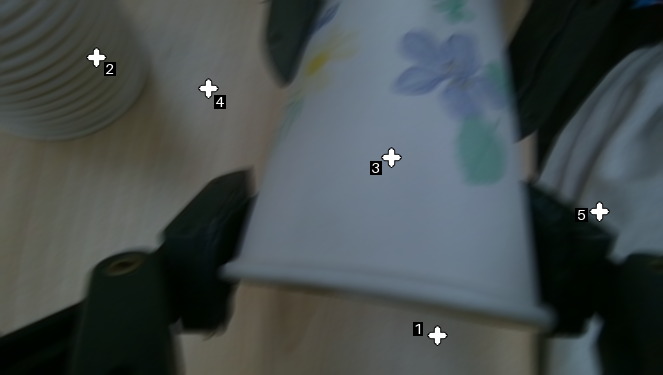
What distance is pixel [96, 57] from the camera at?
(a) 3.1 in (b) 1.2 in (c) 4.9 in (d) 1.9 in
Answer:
(c) 4.9 in
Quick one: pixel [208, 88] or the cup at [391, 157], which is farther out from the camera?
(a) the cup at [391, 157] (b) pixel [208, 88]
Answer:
(b) pixel [208, 88]
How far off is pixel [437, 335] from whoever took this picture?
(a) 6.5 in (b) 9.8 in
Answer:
(a) 6.5 in
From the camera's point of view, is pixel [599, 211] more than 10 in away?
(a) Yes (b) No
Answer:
(b) No
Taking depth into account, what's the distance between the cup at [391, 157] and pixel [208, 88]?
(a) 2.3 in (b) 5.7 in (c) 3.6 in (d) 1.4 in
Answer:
(b) 5.7 in
